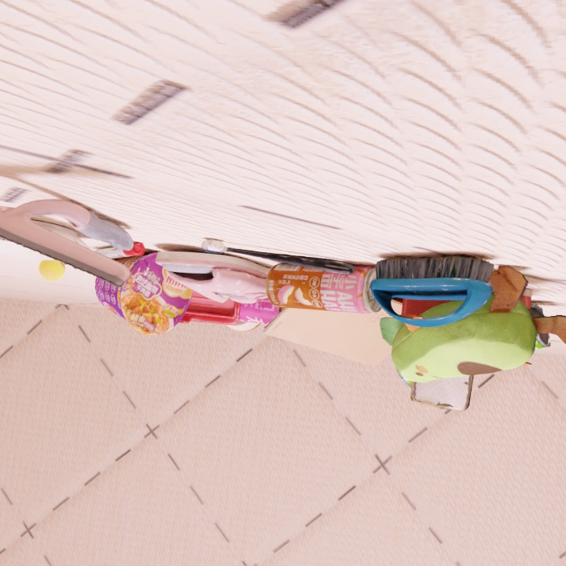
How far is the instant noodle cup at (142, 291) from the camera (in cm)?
99.2
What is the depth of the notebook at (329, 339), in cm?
108.0
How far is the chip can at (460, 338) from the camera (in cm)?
110.4
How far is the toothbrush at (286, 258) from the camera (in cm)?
82.2
